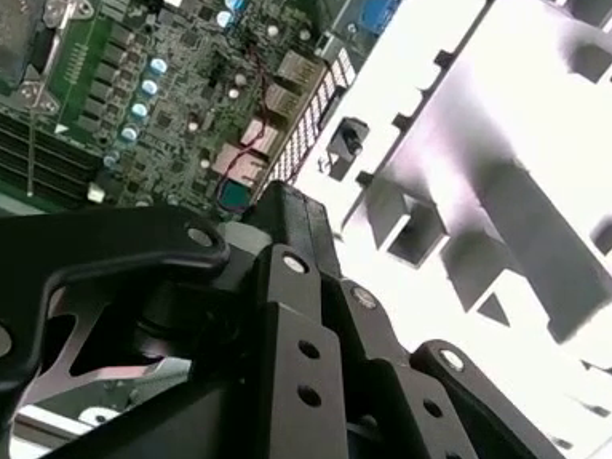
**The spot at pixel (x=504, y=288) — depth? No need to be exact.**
17 in.

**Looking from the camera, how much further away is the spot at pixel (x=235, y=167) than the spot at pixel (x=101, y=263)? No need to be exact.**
9 in.

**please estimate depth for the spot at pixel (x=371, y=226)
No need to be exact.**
15 in.

